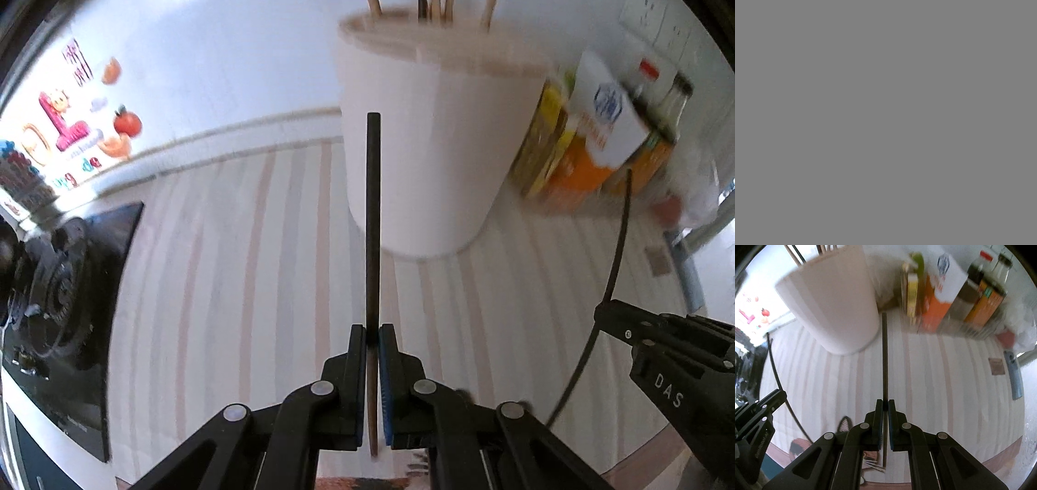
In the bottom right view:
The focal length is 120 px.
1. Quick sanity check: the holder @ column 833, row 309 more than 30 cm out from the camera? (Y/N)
N
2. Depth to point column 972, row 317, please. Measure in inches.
The depth is 8.4 in.
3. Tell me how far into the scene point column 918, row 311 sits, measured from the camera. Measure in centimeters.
Around 23.6 cm.
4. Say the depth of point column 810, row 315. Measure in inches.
5.5 in from the camera.
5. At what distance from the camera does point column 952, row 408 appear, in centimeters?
The camera is 21.1 cm from point column 952, row 408.
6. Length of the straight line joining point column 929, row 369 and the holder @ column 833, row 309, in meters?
Best guess: 0.213 m.
